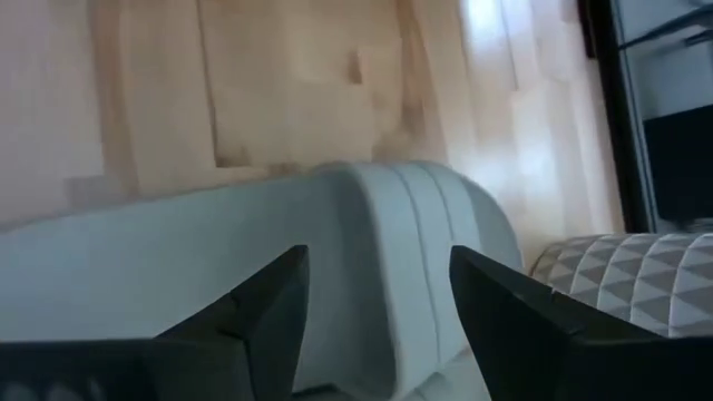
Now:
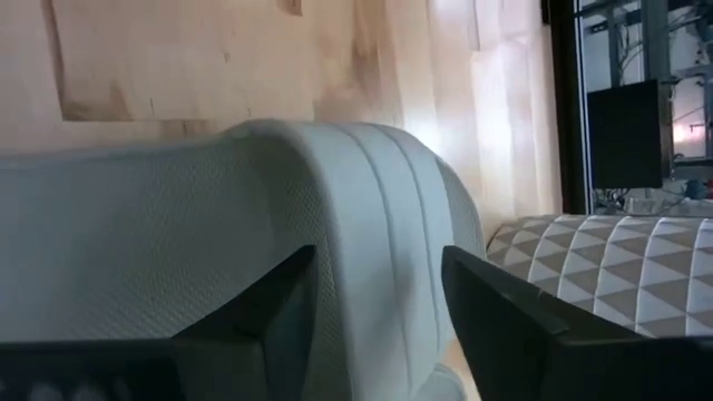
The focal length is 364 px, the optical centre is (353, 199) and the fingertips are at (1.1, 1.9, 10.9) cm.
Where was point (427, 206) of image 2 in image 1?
[454, 218]
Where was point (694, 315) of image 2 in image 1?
out of view
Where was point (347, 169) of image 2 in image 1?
[390, 197]
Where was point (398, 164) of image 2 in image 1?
[431, 191]
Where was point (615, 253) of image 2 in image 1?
[651, 265]
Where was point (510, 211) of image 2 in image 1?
[559, 231]
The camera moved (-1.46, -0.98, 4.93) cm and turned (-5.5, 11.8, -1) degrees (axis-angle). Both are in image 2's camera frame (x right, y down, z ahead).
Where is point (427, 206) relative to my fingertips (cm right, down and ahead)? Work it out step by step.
In image 1: (454, 218)
Lens distortion: small
With the camera's turn undone = (454, 218) rotated by (5.5, -11.8, 1) degrees = (376, 184)
Disparity in x = 376 - 427 = -51 px
Pixels from centre = 376 - 353 = 23 px
Depth = (focal length * move right - pixels from centre * move ahead) / disparity = (364 * (-1.46) - 23 * 4.93) / (-51) = (-531.44 - 113.39) / (-51) = -644.83 / (-51) = 12.6 cm
Right of the camera = (x - centre x) * depth / focal length = (427 - 353) * 12.6 / 364 = 2.6 cm
Down from the camera = (y - centre y) * depth / focal length = (206 - 199) * 12.6 / 364 = 0.2 cm
Offset = (right, down, depth) - fingertips = (2.6, 0.2, 12.6) - (1.1, 1.9, 10.9) = (1.5, -1.7, 1.7) cm
Would closing now pinch that exact spot? no
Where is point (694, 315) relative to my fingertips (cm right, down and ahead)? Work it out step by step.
In image 1: out of view, so can't triangulate
Depth: about 15.9 cm
Right of the camera: about 15.1 cm
Down from the camera: about 5.2 cm
Offset = (right, down, depth) - fingertips = (15.1, 5.2, 15.9) - (1.1, 1.9, 10.9) = (14.0, 3.3, 5.0) cm
Would closing now pinch that exact spot? no
